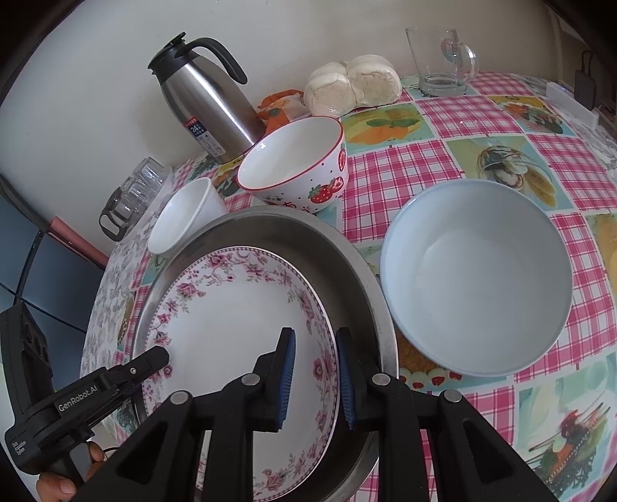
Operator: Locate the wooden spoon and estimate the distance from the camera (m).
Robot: Not in the image
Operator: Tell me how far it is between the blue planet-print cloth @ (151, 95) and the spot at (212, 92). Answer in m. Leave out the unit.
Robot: Not in view
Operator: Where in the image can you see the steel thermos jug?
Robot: (208, 100)
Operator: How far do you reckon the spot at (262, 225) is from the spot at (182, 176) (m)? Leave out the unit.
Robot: 0.473
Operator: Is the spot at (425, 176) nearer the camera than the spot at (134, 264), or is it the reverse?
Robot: spot at (425, 176)
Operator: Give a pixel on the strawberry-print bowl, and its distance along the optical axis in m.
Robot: (297, 162), 0.260 m
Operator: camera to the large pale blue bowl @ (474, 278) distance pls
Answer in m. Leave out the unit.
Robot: 0.121
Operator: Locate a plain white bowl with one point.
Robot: (181, 220)
